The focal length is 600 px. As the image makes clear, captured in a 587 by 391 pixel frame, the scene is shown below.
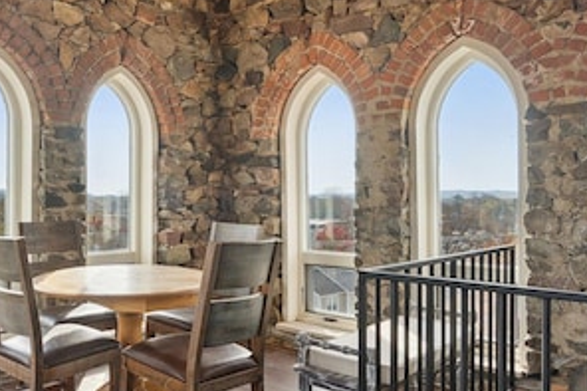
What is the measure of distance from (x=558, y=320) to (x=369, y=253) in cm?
118

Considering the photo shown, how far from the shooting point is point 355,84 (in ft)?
14.3

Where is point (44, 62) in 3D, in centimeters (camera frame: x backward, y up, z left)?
(-381, 89, 166)

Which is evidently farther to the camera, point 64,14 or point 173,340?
point 64,14

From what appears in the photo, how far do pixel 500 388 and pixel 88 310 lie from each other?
2.20m

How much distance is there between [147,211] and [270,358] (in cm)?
146

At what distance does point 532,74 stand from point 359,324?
6.90ft

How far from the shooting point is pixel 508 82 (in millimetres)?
3925

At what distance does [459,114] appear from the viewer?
4164 millimetres

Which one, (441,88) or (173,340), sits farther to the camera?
(441,88)

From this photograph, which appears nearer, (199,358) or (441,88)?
(199,358)

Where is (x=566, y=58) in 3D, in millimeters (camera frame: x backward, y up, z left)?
(-3672, 737, -1446)

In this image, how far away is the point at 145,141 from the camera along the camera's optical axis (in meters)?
4.62

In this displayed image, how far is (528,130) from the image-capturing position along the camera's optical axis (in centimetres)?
378

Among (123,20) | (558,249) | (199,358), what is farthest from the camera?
(123,20)

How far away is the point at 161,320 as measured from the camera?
11.0 feet

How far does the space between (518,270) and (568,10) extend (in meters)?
1.47

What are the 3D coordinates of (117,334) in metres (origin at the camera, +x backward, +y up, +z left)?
(-3.04, -0.74, 0.93)

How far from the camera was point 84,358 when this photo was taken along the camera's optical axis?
2.64 meters

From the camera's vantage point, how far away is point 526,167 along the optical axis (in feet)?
12.4

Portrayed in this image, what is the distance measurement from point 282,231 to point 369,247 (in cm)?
77

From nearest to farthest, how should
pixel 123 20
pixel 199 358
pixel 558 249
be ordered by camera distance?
pixel 199 358 → pixel 558 249 → pixel 123 20

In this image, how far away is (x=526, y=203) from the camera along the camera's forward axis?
379cm
